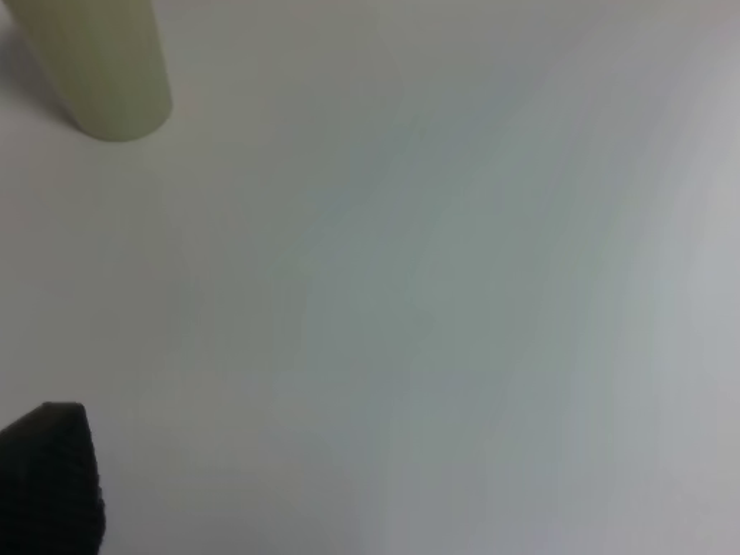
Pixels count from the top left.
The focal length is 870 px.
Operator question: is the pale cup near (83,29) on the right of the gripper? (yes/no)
No
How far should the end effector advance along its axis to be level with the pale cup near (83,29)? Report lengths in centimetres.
31.0
